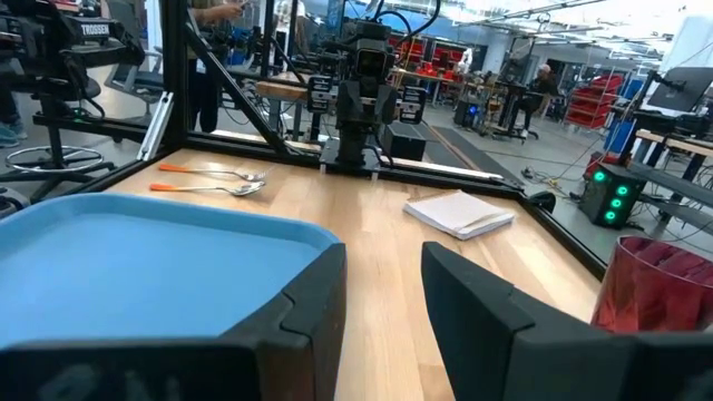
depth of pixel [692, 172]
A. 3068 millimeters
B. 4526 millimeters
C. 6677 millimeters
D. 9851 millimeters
A
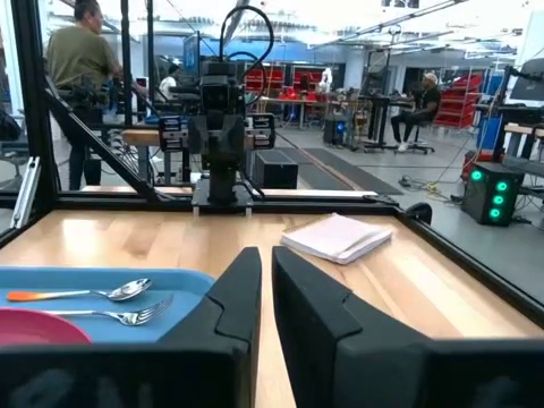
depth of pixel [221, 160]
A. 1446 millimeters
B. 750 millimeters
B
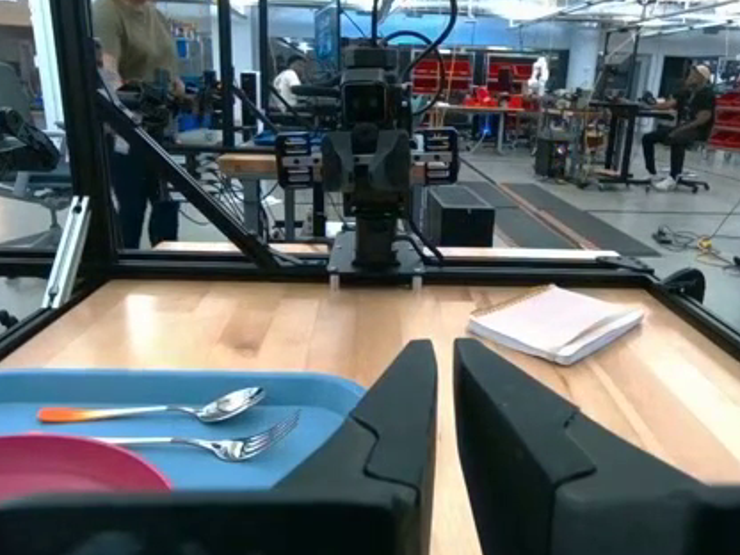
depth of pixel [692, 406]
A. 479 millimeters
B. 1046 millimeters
A
